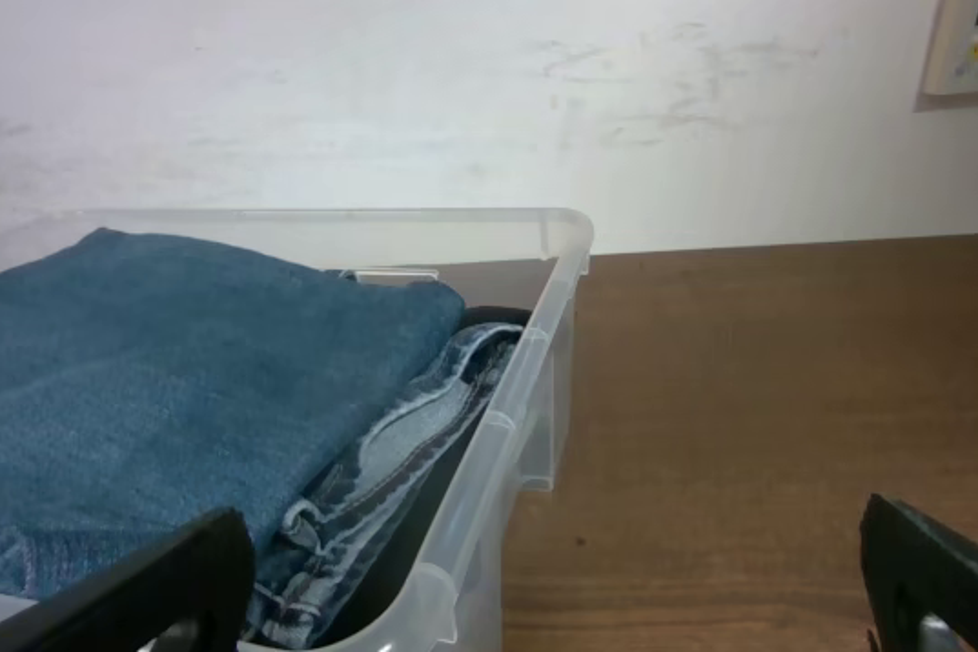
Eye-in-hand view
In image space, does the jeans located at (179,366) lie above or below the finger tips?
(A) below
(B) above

B

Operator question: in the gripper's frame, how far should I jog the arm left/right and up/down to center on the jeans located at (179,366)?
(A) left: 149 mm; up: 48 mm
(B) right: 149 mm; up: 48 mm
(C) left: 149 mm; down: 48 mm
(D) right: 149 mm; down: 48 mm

C

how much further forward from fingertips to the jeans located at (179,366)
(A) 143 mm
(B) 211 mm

A

